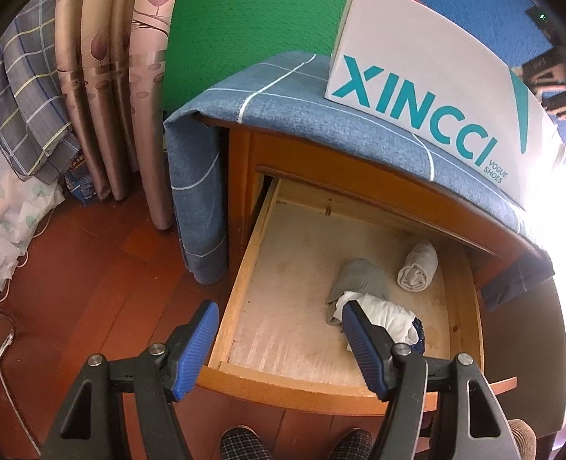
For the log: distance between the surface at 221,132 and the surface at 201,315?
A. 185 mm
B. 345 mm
A
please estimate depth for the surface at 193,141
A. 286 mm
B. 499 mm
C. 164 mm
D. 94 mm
C
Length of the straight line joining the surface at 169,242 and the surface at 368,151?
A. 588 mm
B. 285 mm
A
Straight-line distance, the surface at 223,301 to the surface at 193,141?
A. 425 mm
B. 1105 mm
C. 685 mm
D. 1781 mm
A
